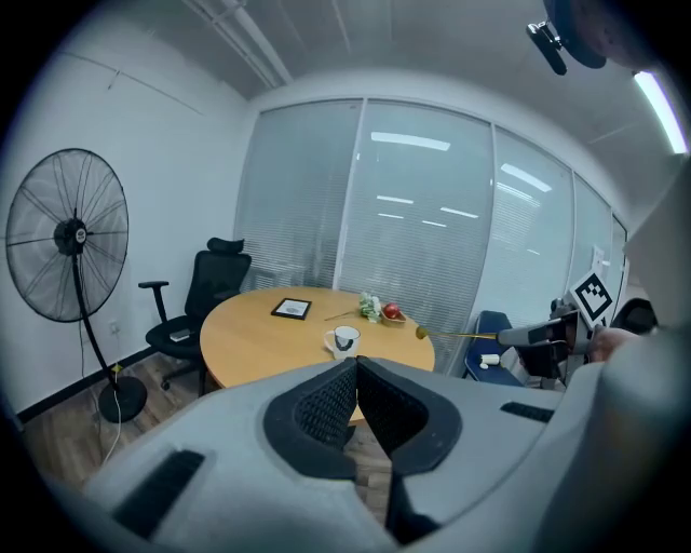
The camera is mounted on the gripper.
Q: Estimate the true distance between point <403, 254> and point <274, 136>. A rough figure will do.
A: About 1.57m, straight-line.
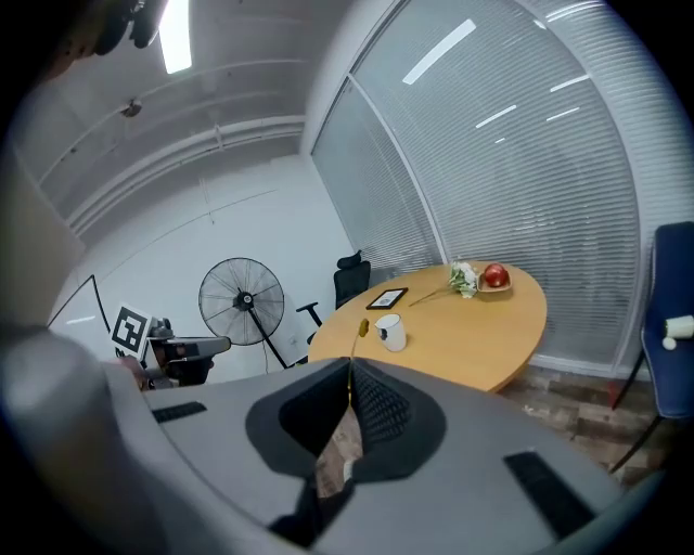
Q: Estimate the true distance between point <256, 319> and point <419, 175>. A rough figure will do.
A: About 1.72m, straight-line.
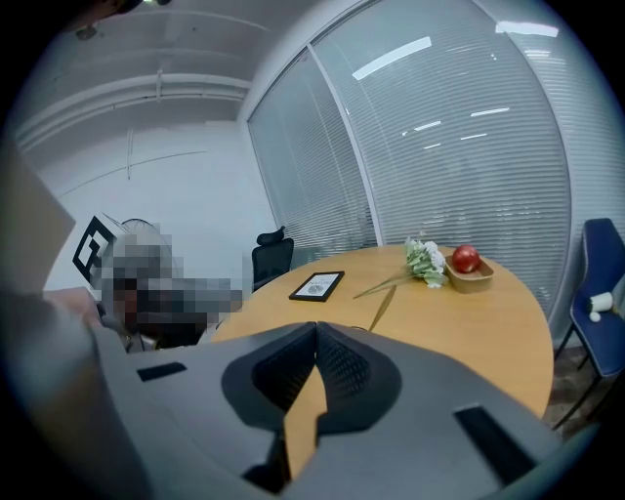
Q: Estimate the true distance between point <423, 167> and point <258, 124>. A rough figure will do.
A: About 1.62m, straight-line.
